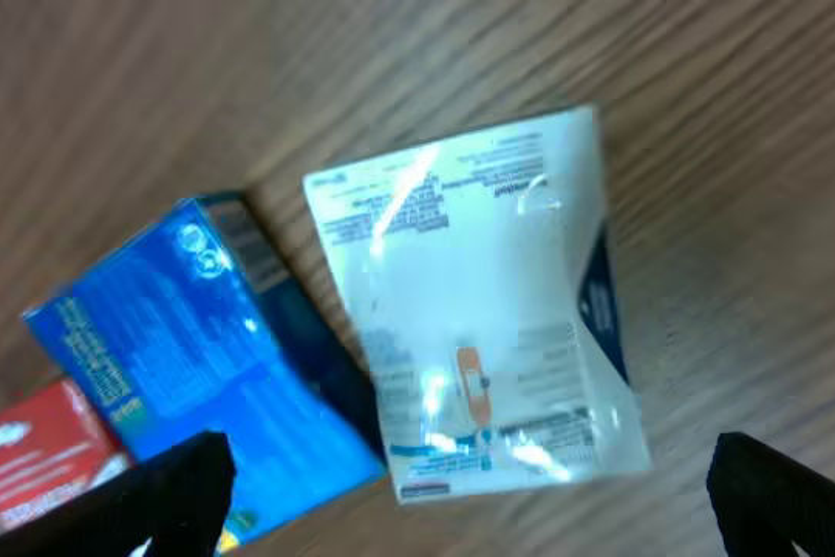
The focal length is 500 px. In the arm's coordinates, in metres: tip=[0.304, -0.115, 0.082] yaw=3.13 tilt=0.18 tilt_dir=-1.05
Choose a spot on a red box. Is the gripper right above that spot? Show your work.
Red box: pixel (36, 451)
Going straight down, the gripper lands at: (480, 349)
Error right in the picture ~ -0.170 m
Error up in the picture ~ -0.056 m
Picture right, in the arm's axes = (cos(yaw), sin(yaw)) = (cos(3.13), sin(3.13)) = (-1.000, 0.012)
Picture up, in the arm's axes = (-sin(yaw), cos(yaw)) = (-0.012, -1.000)
Move = error right * picture right + error up * picture up = -0.170 * (-1.000, 0.012) + (-0.056) * (-0.012, -1.000) = (0.171, 0.054) m
Goal = tip + move = (0.304, -0.115) + (0.171, 0.054) = (0.475, -0.061) m
Distance to move = sqrt(0.171**2 + 0.054**2) = 0.179 m
Lined up (within 0.02 m)? 0.179 >= 0.02, so no
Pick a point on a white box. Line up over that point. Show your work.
White box: pixel (484, 294)
Going straight down, the gripper lands at: (480, 349)
Error right in the picture ~ 0.001 m
Error up in the picture ~ 0.017 m
Picture right, in the arm's axes = (cos(yaw), sin(yaw)) = (cos(3.13), sin(3.13)) = (-1.000, 0.012)
Picture up, in the arm's axes = (-sin(yaw), cos(yaw)) = (-0.012, -1.000)
Move = error right * picture right + error up * picture up = 0.001 * (-1.000, 0.012) + 0.017 * (-0.012, -1.000) = (-0.001, -0.017) m
Goal = tip + move = (0.304, -0.115) + (-0.001, -0.017) = (0.303, -0.132) m
Distance to move = sqrt((-0.001)**2 + (-0.017)**2) = 0.017 m
Lined up before moving (within 0.02 m)? 0.017 < 0.02, so yes
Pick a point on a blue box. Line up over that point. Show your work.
Blue box: pixel (192, 356)
Going straight down, the gripper lands at: (480, 349)
Error right in the picture ~ -0.098 m
Error up in the picture ~ -0.011 m
Picture right, in the arm's axes = (cos(yaw), sin(yaw)) = (cos(3.13), sin(3.13)) = (-1.000, 0.012)
Picture up, in the arm's axes = (-sin(yaw), cos(yaw)) = (-0.012, -1.000)
Move = error right * picture right + error up * picture up = -0.098 * (-1.000, 0.012) + (-0.011) * (-0.012, -1.000) = (0.098, 0.010) m
Goal = tip + move = (0.304, -0.115) + (0.098, 0.010) = (0.402, -0.105) m
Distance to move = sqrt(0.098**2 + 0.010**2) = 0.099 m
Lined up before moving (within 0.02 m)? 0.099 >= 0.02, so no
